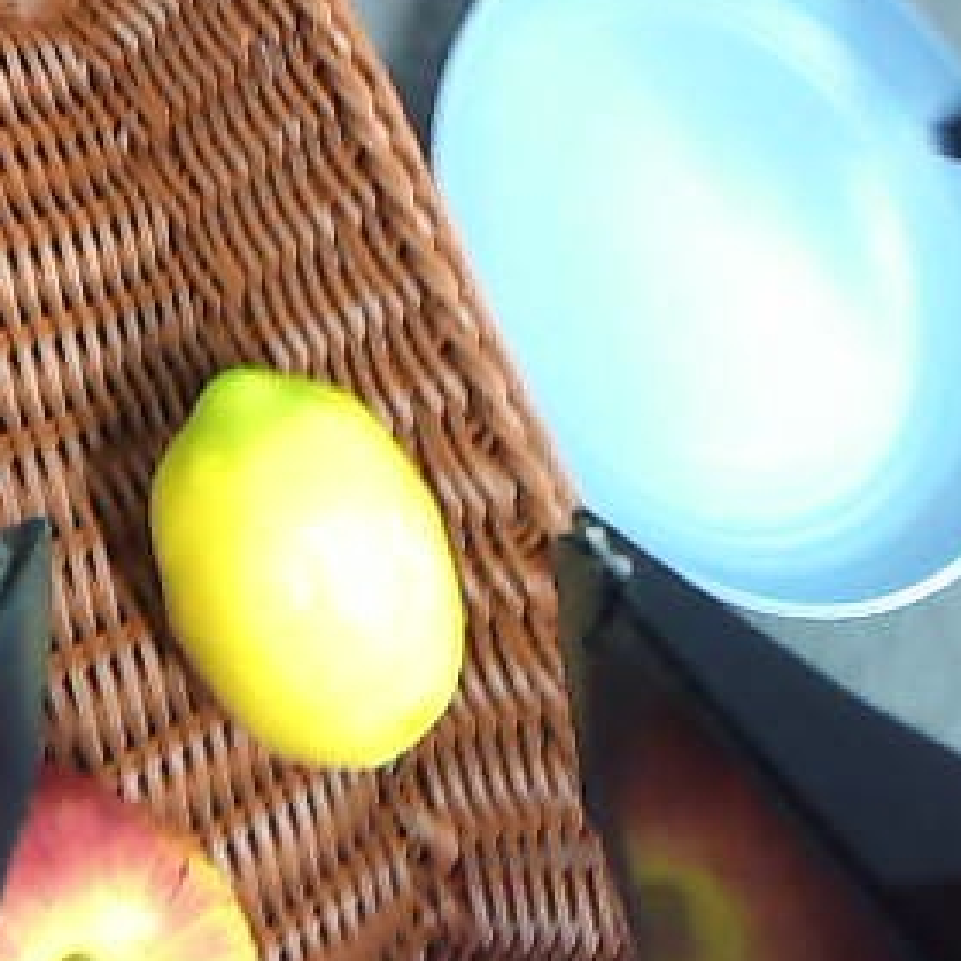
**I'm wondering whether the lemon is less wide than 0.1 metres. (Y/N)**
Y

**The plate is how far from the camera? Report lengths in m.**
0.464

